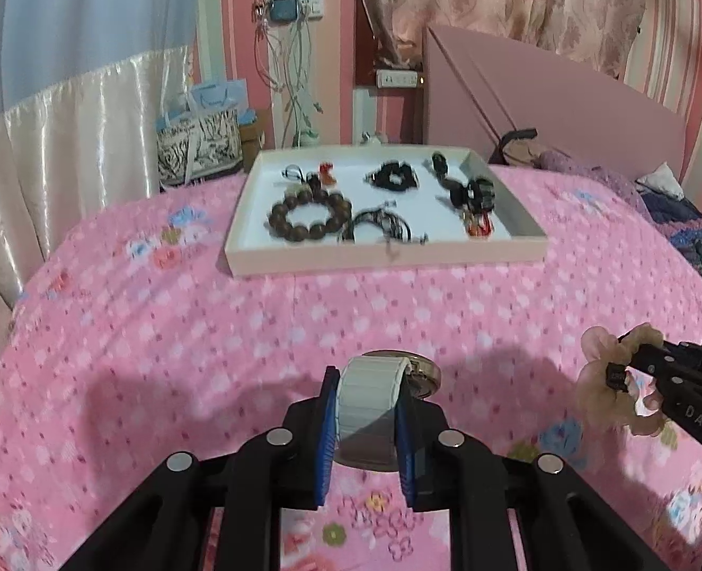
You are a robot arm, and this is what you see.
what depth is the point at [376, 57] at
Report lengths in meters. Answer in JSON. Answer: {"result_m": 0.947}
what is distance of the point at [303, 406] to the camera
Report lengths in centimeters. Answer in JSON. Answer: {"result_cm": 9.4}
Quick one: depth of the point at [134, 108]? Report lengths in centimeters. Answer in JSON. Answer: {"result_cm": 44.7}
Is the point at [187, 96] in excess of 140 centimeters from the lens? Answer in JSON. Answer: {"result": false}
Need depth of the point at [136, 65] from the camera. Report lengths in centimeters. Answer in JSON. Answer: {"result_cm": 40.2}
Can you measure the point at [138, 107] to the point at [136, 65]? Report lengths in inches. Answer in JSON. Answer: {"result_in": 3.4}
